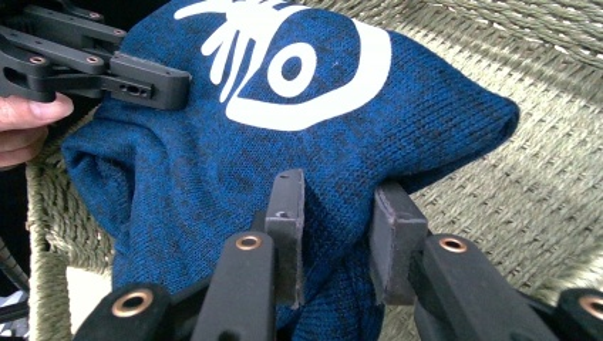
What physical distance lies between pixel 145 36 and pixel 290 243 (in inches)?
6.74

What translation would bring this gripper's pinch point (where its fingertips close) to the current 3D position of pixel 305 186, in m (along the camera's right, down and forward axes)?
(-0.008, -0.001, -0.015)

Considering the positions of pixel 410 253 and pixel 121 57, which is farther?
pixel 121 57

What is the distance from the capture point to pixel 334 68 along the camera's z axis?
0.352 feet

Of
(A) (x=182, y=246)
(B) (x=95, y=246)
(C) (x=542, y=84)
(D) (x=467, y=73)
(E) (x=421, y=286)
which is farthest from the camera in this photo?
(D) (x=467, y=73)

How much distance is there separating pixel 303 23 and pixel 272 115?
0.043m

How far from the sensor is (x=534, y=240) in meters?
0.191

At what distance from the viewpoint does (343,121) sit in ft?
0.319

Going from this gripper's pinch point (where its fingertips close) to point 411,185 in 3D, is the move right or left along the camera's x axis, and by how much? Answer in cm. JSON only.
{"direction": "right", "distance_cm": 2.6}

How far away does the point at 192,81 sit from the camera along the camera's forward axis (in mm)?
180

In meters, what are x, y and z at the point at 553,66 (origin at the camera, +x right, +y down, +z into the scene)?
(0.204, -0.084, 0.247)

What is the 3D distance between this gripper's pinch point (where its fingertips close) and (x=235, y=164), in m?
0.043

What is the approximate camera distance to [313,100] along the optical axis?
11.2 centimetres

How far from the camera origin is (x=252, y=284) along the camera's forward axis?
56 millimetres

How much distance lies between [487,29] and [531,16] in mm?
40

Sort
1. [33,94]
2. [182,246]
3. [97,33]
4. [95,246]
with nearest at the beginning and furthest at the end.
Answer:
[182,246] → [33,94] → [97,33] → [95,246]

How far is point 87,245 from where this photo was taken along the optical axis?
0.210 metres

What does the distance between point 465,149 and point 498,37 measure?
266 millimetres

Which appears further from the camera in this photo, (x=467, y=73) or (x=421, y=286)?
(x=467, y=73)

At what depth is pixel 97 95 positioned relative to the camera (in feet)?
0.532

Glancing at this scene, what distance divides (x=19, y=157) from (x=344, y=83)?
0.216m

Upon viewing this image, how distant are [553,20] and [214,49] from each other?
0.850ft

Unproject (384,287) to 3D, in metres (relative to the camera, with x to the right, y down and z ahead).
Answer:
(0.021, 0.030, 0.078)

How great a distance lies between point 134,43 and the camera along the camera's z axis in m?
0.183

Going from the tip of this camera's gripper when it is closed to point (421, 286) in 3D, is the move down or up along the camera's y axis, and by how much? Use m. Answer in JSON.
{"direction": "down", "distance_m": 0.019}

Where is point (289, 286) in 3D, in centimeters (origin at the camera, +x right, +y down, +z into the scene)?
(-0.3, 2.8, 7.5)

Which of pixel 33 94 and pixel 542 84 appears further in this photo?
pixel 542 84
